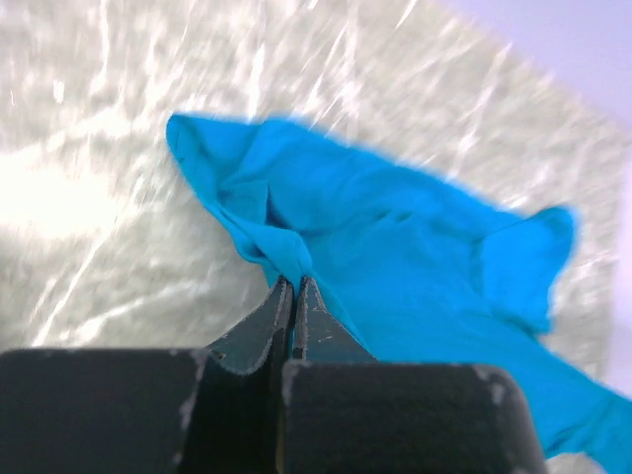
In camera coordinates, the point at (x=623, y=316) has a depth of 0.62 metres.
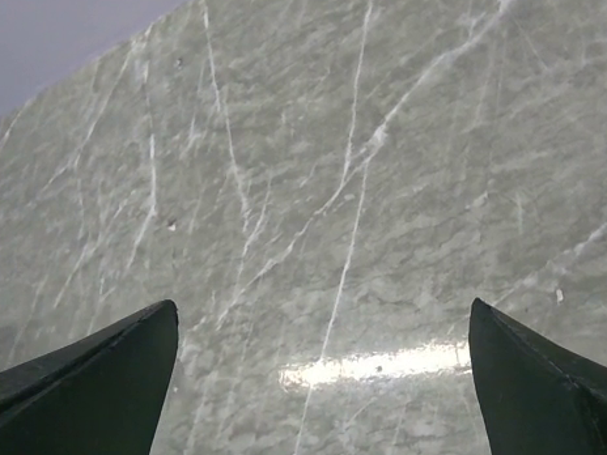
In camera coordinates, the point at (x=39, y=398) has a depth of 0.08 metres.
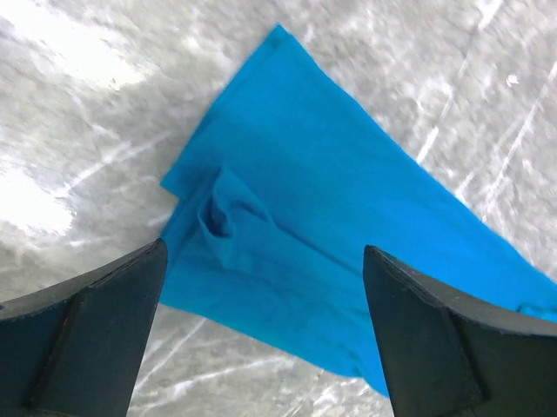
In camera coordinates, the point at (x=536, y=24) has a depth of 0.28 metres.
